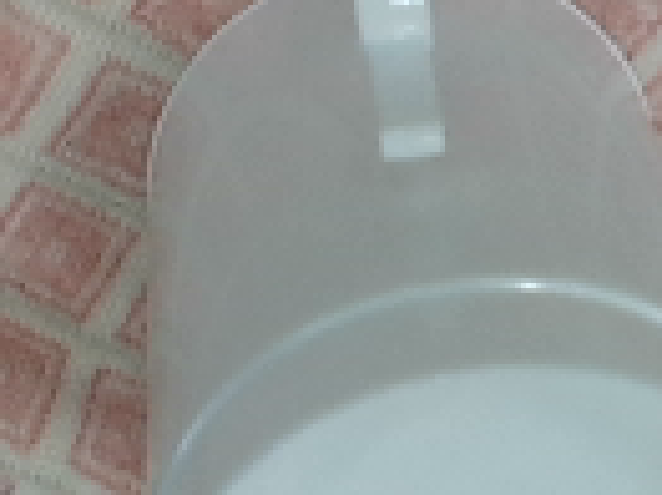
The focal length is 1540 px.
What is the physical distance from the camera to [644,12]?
0.670 ft

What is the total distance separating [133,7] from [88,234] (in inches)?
1.36

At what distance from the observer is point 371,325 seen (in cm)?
14.1

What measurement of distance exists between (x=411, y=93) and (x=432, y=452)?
3.5 centimetres

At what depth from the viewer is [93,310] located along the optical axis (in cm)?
22.3

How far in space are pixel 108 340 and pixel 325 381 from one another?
8.8 centimetres

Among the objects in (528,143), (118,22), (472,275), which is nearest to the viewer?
(472,275)

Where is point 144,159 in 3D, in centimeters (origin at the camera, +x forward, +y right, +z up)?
(21.2, -2.6, 1.2)

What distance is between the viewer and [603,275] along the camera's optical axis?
144 mm

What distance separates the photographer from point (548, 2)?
20.1 cm

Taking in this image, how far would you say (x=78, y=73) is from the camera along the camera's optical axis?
205 mm

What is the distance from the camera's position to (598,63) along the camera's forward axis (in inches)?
7.80

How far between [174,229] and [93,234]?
0.040 meters

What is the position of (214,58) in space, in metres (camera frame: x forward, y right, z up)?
(0.200, -0.015, 0.024)

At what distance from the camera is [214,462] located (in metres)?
0.144

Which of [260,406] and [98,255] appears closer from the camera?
[260,406]

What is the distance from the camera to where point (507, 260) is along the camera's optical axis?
0.143 m

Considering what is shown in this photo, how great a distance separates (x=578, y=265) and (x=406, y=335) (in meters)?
0.018

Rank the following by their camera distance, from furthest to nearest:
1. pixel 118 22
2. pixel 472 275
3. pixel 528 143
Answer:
pixel 118 22
pixel 528 143
pixel 472 275

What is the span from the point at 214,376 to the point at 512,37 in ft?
0.212

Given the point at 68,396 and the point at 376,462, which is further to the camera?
the point at 68,396

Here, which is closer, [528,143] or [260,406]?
[260,406]

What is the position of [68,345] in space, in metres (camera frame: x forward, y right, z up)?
(0.223, -0.038, -0.014)
